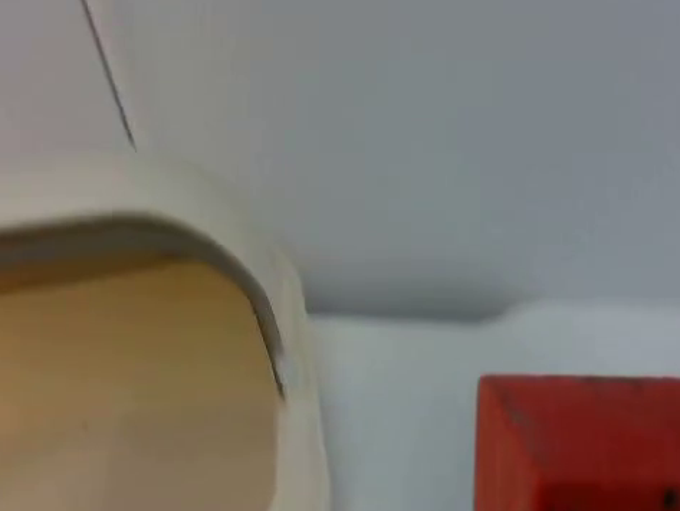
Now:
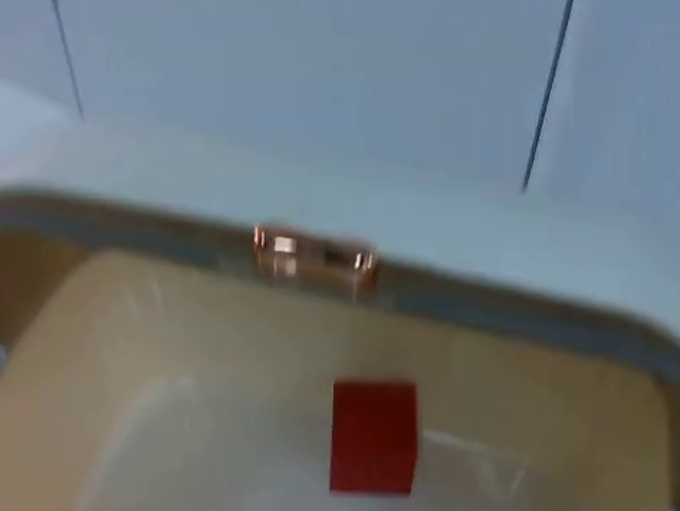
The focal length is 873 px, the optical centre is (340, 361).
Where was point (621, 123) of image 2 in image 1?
[177, 96]
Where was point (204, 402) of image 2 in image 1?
out of view
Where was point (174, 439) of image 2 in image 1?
out of view
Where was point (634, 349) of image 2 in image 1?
[136, 241]
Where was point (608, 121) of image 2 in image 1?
[167, 99]
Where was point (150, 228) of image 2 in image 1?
out of view
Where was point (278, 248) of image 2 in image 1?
out of view
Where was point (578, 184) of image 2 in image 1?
[176, 158]
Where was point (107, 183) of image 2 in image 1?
out of view
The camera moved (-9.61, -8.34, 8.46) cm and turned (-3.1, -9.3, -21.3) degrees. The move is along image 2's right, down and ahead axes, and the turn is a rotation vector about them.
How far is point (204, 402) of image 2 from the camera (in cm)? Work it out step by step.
Same point in image 1: out of view, so can't triangulate
Estimated depth ~ 59.0 cm
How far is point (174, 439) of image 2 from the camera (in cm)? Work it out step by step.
Same point in image 1: out of view, so can't triangulate
Estimated depth ~ 56.9 cm
